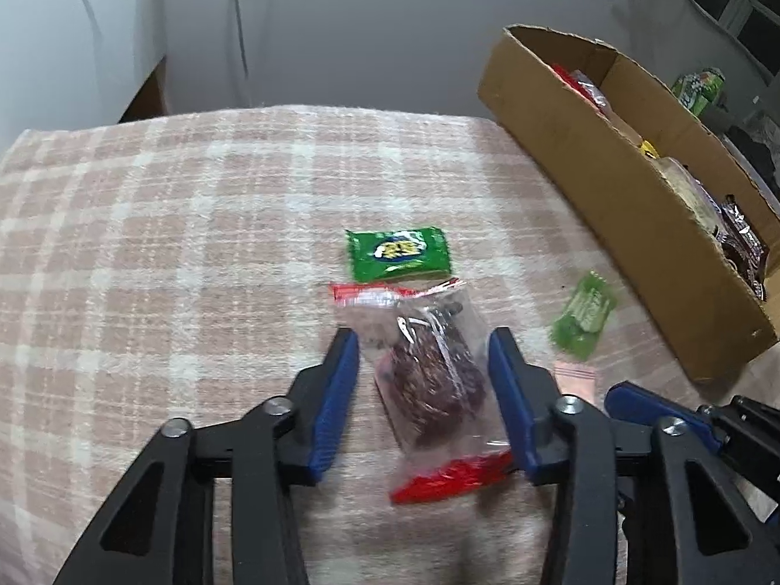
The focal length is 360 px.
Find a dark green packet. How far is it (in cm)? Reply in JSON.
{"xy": [398, 254], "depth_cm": 15.0}
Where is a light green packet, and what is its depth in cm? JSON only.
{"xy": [583, 315], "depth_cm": 15.7}
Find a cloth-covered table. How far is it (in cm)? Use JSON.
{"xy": [137, 236], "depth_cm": 12.6}
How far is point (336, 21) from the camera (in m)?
0.482
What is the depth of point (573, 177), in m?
0.195
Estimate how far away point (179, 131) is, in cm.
16.5
